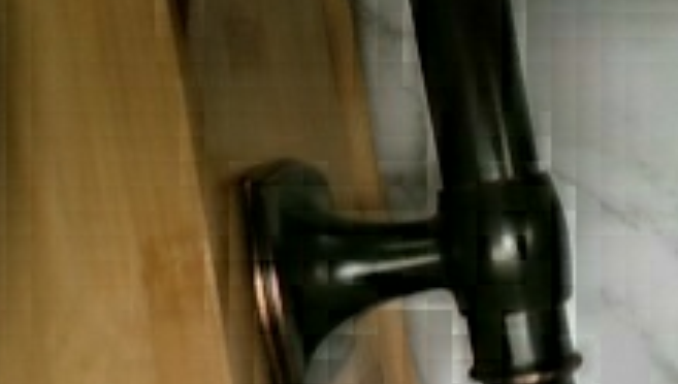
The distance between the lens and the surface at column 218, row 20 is 20.4 centimeters.
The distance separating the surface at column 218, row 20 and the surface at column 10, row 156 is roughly 5.0 centimeters.
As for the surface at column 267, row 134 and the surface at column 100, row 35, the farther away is the surface at column 267, row 134.
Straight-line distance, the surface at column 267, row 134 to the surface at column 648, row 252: 12.5 centimeters.
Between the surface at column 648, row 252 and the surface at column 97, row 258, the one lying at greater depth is the surface at column 648, row 252.
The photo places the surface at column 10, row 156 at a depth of 18.9 centimeters.
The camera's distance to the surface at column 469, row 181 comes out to 20.1 centimeters.
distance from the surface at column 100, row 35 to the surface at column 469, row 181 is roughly 8.0 centimeters
